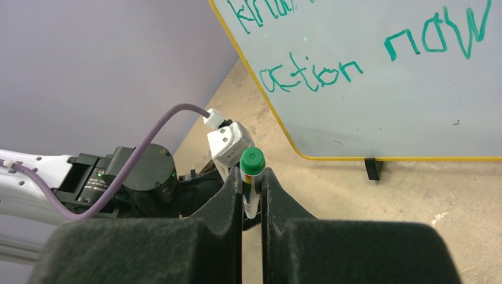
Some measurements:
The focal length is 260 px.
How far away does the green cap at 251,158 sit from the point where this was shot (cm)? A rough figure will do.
Around 12 centimeters.
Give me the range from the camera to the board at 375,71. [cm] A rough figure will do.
Around 25 centimeters.
